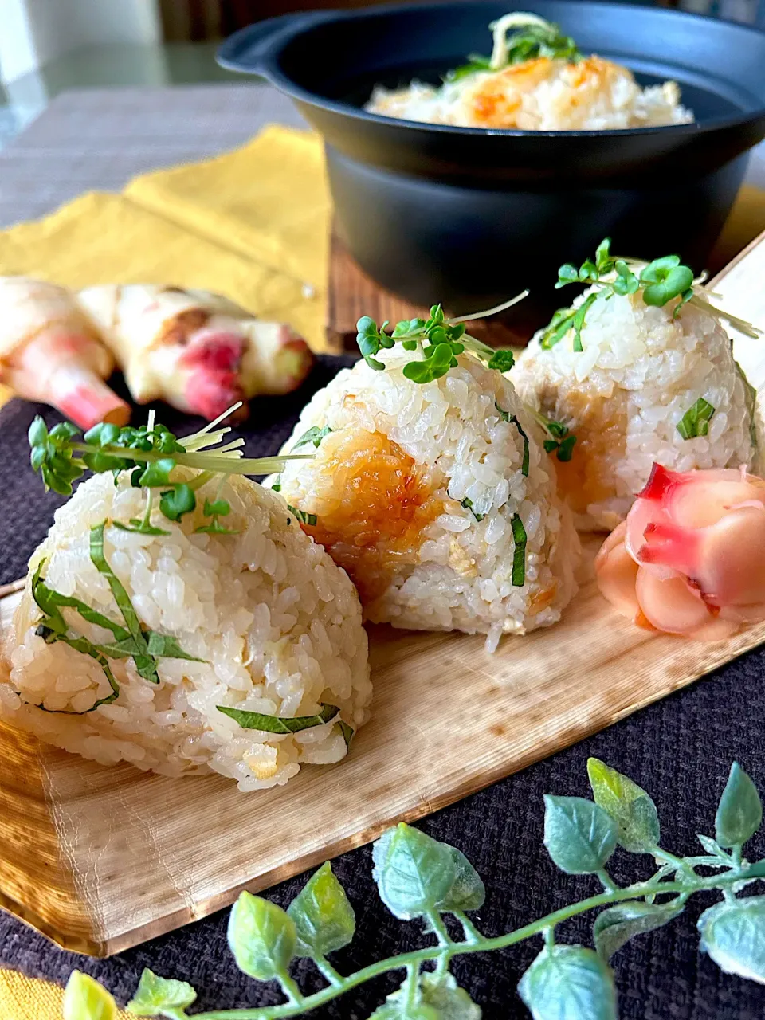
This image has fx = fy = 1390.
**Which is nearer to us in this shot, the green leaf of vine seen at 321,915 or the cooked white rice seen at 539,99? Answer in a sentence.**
The green leaf of vine seen at 321,915 and the cooked white rice seen at 539,99 differ in depth, and the closer of them is the green leaf of vine.

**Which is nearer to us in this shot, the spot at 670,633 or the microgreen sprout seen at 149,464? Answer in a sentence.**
The spot at 670,633 and the microgreen sprout seen at 149,464 differ in depth, and the closer of them is the microgreen sprout seen at 149,464.

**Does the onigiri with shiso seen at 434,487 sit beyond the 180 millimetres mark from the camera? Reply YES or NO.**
YES

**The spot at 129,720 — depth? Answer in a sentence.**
The estimated depth of the spot at 129,720 from the camera is 283 millimetres.

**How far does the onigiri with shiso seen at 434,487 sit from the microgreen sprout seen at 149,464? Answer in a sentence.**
The actual distance between the microgreen sprout seen at 149,464 and the onigiri with shiso seen at 434,487 is close to 67 millimetres.

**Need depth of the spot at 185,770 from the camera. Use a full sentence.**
The camera's distance to the spot at 185,770 comes out to 288 millimetres.

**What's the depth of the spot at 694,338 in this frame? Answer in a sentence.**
The z-distance from the camera to the spot at 694,338 is 317 millimetres.

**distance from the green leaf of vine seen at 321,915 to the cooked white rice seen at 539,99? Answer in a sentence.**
A straight line from the green leaf of vine seen at 321,915 to the cooked white rice seen at 539,99 would be 274 millimetres long.

